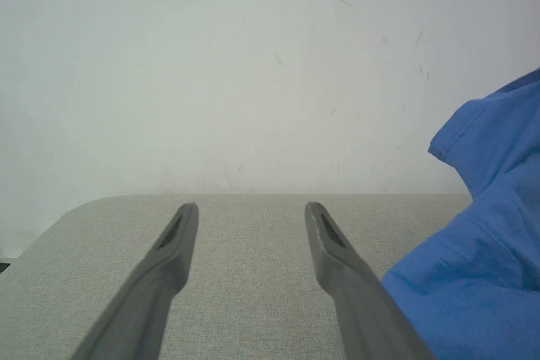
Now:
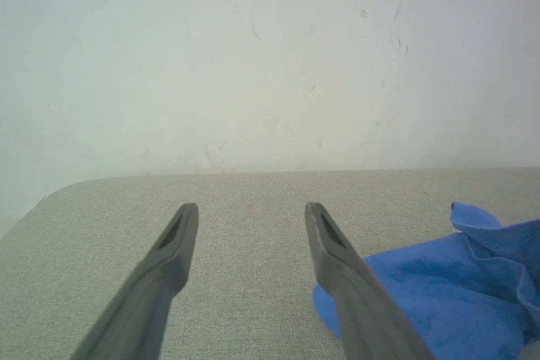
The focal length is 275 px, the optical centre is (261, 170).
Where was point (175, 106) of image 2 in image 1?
[196, 126]
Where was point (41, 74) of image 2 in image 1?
[70, 93]
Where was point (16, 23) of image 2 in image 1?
[50, 44]
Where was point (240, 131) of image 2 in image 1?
[259, 152]
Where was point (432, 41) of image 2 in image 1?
[453, 67]
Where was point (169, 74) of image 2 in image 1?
[192, 96]
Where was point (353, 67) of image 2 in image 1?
[374, 92]
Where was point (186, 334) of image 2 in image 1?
out of view
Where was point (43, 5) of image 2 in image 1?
[76, 29]
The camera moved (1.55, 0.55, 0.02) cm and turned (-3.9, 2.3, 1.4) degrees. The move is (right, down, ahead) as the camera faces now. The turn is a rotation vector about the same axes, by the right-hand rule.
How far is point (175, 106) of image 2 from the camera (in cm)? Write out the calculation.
Match in image 1: (196, 126)
Lens distortion: small
Corrected for the turn = (196, 126) rotated by (3.9, -2.3, -1.4) degrees = (182, 108)
Disparity in x = 182 - 175 = 7 px, too small to triangulate
Depth by eye ≈ 59.1 cm
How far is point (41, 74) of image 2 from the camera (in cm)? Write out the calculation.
Match in image 1: (70, 93)
Lens distortion: too large to triangulate
Depth by eye ≈ 54.7 cm
